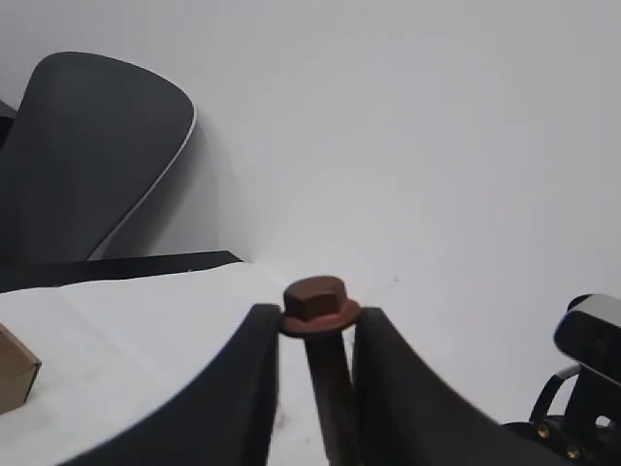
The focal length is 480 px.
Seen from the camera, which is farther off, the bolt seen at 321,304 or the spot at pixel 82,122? My answer is the spot at pixel 82,122.
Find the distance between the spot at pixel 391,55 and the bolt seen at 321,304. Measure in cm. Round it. Just about 69 cm.
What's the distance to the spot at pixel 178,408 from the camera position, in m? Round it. I'd say 0.07 m.
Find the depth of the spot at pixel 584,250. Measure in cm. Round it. Looks like 61 cm.
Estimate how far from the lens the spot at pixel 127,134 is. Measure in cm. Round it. 95 cm, roughly.
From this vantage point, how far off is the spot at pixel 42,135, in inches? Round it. 41 in.
